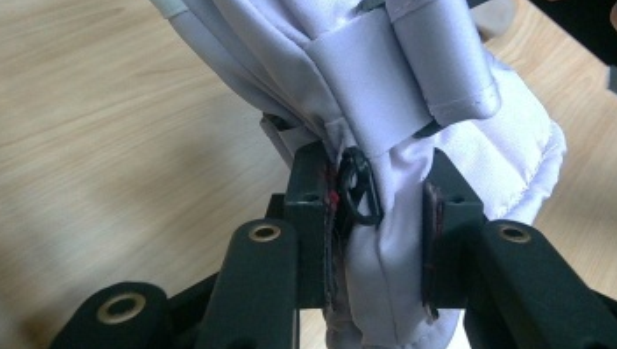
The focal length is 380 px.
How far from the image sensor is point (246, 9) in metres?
0.081

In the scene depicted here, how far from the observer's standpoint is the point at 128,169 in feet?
0.755

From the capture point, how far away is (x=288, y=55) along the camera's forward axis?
0.081 metres

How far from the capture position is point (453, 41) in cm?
6.9

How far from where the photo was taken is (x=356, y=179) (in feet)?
0.282

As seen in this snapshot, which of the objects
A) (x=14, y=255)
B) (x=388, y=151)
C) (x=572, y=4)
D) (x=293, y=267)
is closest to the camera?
(x=293, y=267)

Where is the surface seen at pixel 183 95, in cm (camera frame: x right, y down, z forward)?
(-8.4, -5.4, 26.1)

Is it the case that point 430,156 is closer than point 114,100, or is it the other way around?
point 430,156

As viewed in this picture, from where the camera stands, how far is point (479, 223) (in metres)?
0.076

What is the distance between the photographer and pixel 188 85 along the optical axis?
10.44 inches

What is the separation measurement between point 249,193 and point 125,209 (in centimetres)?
7.0

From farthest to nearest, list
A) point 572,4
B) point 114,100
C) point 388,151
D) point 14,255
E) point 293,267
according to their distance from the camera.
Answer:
point 572,4, point 114,100, point 14,255, point 388,151, point 293,267

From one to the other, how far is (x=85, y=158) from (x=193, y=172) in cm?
6.0

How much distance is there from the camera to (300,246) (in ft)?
0.249

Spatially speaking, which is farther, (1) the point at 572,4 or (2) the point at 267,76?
(1) the point at 572,4

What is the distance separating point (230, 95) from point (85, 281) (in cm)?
14.2

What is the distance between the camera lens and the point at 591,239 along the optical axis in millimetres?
285

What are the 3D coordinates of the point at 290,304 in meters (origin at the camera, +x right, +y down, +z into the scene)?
(-0.003, 0.019, 0.057)

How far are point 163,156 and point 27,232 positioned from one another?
77 mm

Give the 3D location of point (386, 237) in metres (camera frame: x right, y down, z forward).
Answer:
(0.018, 0.014, 0.086)

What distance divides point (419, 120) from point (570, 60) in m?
0.414

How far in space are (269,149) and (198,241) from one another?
0.244ft

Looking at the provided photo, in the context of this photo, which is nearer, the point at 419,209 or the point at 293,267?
the point at 293,267
